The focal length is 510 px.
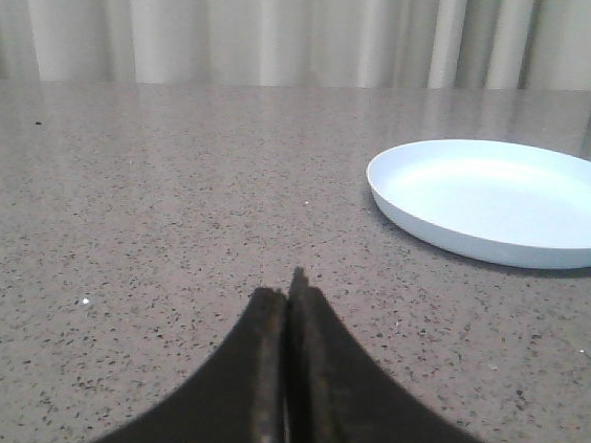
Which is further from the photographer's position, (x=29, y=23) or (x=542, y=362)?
(x=29, y=23)

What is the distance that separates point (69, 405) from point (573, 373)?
0.20 metres

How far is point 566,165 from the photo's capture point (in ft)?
1.32

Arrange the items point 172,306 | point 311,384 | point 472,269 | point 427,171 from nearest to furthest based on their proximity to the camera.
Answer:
point 311,384 → point 172,306 → point 472,269 → point 427,171

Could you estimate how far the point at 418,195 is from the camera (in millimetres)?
384

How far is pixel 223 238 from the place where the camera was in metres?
0.32

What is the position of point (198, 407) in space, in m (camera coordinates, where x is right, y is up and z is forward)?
(-0.013, -0.025, 0.070)

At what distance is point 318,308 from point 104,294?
0.605ft

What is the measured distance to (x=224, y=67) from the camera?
73.5cm

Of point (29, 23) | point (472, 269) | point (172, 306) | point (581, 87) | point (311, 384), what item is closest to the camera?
point (311, 384)

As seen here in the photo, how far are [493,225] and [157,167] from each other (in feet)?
0.85

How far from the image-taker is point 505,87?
743mm

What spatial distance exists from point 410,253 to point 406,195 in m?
0.09

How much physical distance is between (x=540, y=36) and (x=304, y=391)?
31.14 inches

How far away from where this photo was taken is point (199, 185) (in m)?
0.39

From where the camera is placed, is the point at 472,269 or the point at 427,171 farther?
the point at 427,171

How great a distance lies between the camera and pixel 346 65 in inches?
28.82

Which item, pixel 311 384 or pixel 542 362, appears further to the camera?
pixel 542 362

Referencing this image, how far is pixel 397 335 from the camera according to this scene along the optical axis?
23.8 cm

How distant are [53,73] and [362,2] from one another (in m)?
0.43

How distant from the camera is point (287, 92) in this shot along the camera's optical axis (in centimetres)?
68.8

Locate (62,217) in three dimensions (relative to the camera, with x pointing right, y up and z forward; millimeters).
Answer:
(-152, 3, 335)

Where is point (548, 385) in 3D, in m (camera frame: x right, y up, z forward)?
(0.102, -0.066, 0.212)
